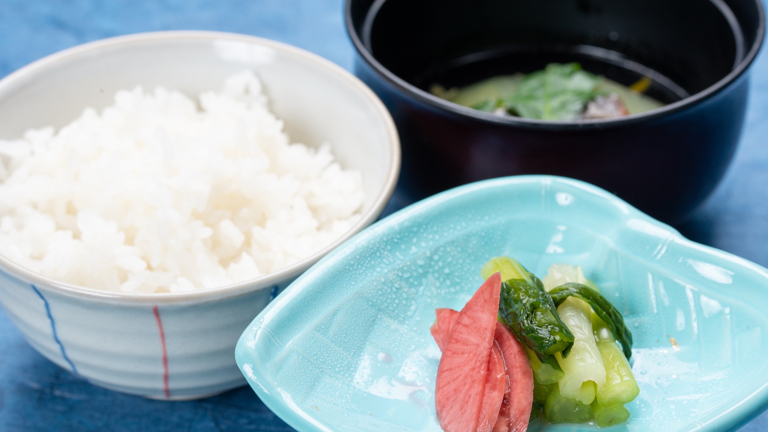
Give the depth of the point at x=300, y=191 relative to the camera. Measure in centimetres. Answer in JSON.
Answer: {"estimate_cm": 34.7}
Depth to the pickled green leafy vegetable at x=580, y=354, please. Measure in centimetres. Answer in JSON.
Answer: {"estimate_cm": 27.6}
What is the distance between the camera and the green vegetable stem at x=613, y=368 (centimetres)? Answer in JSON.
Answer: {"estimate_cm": 27.7}
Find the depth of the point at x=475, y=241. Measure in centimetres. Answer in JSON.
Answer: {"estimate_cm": 31.4}
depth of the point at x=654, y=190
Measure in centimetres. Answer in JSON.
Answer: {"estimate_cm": 33.1}
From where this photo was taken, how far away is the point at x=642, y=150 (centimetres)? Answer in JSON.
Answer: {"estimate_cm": 32.1}
